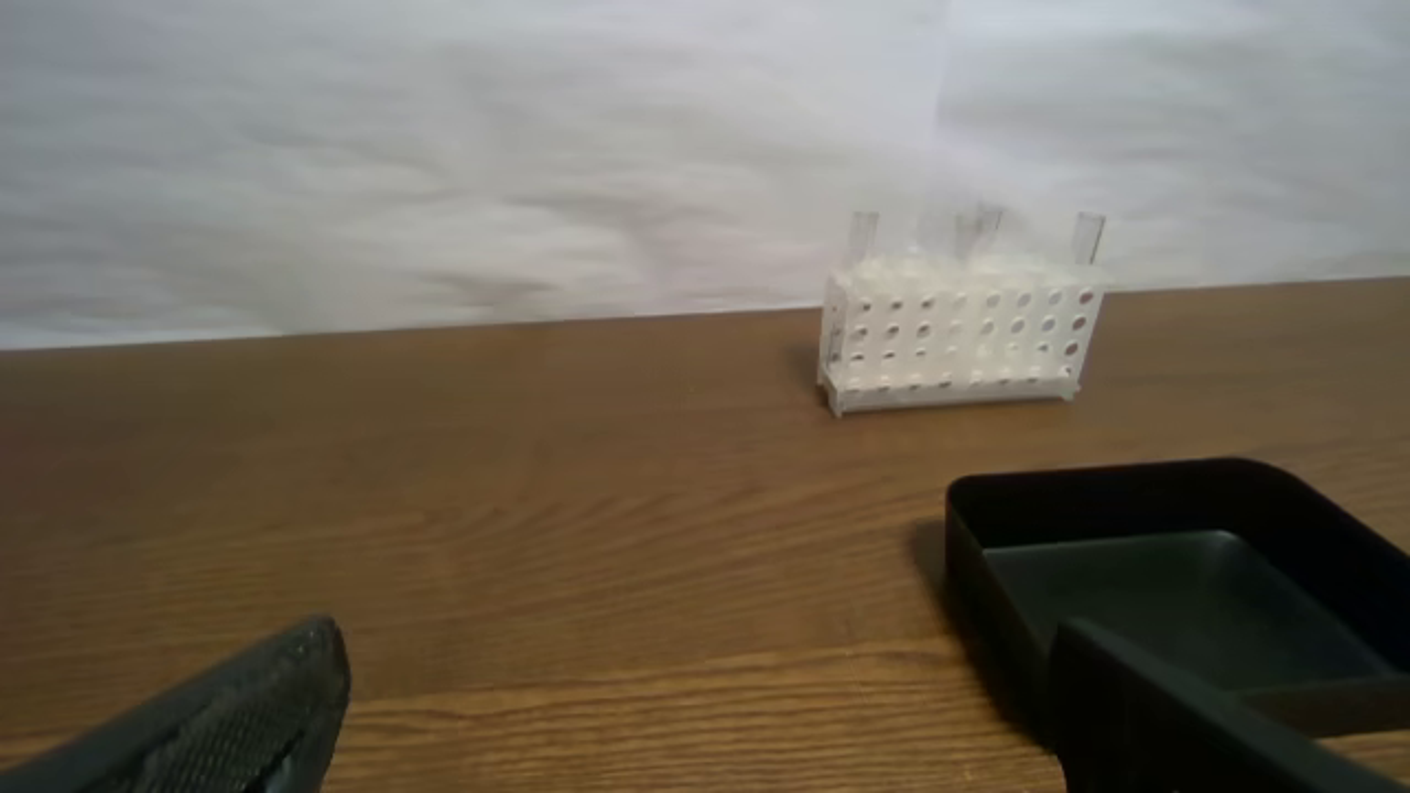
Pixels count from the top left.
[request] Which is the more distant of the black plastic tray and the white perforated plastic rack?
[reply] the white perforated plastic rack
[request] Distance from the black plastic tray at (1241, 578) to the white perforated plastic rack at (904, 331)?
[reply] 22.0 cm
